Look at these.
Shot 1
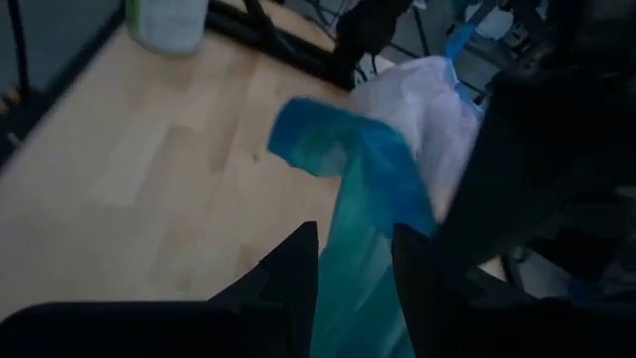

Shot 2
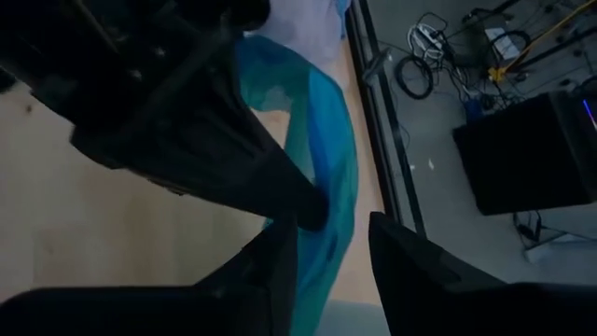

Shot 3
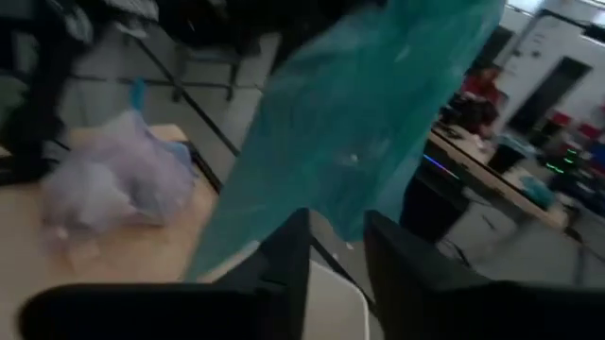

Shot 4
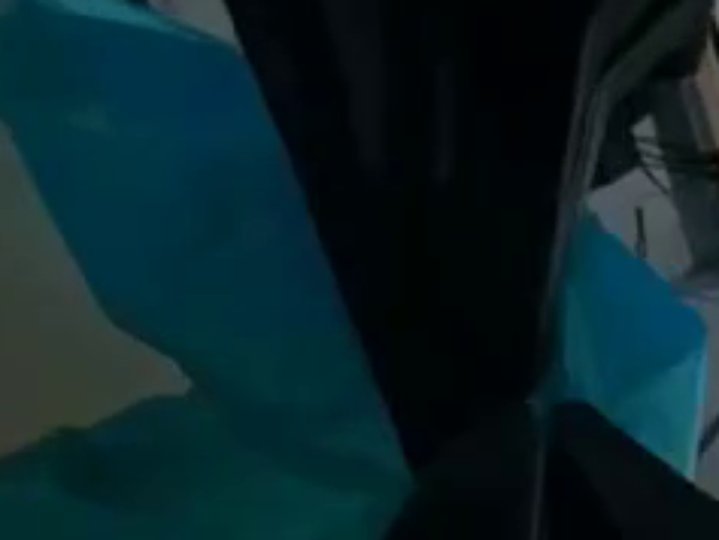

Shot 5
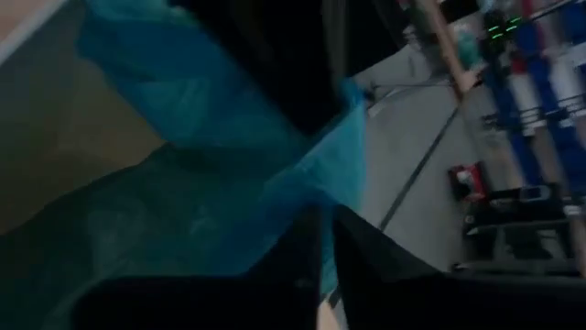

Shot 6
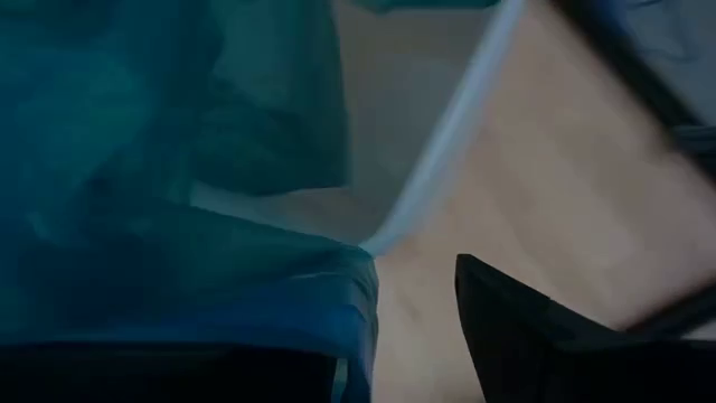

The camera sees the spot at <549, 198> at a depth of 37.8 centimetres.
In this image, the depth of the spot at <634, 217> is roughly 35.4 centimetres.
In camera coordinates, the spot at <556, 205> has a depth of 37.5 centimetres.
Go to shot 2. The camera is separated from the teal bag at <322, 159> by 13.7 centimetres.
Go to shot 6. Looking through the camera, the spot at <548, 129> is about 39.1 centimetres away.
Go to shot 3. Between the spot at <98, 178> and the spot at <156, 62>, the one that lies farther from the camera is the spot at <156, 62>.
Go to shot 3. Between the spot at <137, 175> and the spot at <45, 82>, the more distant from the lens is the spot at <137, 175>.
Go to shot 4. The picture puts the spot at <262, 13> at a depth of 13.7 centimetres.
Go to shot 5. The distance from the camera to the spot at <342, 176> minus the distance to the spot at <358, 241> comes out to 3.4 centimetres.
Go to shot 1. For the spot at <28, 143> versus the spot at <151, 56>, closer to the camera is the spot at <28, 143>.
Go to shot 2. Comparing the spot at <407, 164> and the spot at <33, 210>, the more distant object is the spot at <407, 164>.
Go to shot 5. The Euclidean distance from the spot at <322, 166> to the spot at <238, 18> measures 6.1 centimetres.
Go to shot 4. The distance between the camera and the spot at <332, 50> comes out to 13.5 centimetres.
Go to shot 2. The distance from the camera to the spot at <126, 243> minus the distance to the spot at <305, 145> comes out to 20.4 centimetres.
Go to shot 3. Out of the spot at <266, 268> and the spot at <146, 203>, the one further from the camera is the spot at <146, 203>.
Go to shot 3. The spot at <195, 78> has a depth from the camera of 303.0 centimetres.
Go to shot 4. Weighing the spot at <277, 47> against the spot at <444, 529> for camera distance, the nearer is the spot at <444, 529>.
